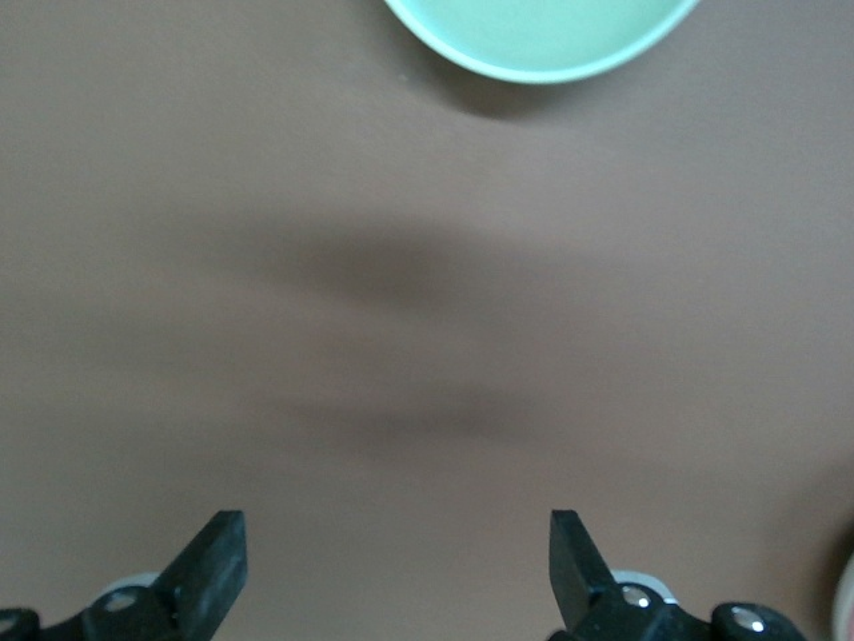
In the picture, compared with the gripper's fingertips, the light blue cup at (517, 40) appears higher.
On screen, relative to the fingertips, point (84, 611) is lower.
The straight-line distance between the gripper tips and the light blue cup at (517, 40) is 19.3 centimeters.
